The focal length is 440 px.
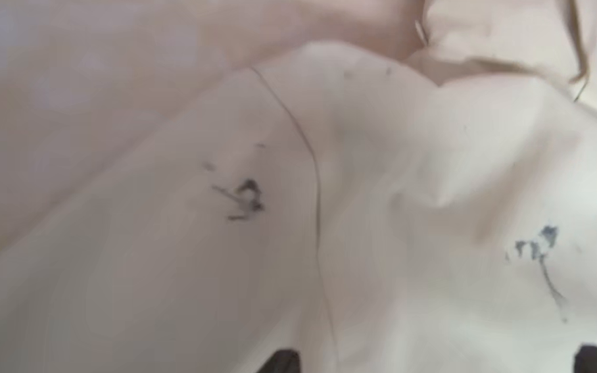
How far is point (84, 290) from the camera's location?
6.90 inches

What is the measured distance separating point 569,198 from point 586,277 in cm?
3.0

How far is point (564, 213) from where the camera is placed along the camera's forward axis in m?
0.151

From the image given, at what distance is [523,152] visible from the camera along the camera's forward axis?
156 mm

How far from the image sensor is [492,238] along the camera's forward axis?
0.155 meters

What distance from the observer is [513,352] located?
0.153 metres

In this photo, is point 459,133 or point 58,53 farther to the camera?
point 58,53

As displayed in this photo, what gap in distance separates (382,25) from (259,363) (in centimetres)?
14.3

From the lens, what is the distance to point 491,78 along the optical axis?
158 mm

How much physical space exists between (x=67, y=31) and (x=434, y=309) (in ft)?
0.564

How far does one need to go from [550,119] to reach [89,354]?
0.174 metres

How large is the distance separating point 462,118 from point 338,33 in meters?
0.078

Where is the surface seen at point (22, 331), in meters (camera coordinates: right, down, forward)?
(-0.078, 0.039, 0.173)

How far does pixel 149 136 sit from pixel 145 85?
20 millimetres

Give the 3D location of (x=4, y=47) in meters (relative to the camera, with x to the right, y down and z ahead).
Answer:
(-0.103, -0.050, 0.198)

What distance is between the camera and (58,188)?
18.5 cm

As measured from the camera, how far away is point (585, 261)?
0.153 metres

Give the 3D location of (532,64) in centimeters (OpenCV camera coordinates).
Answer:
(9.8, -4.7, 16.6)

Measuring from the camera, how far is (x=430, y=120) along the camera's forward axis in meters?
0.159

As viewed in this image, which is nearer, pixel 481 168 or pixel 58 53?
pixel 481 168
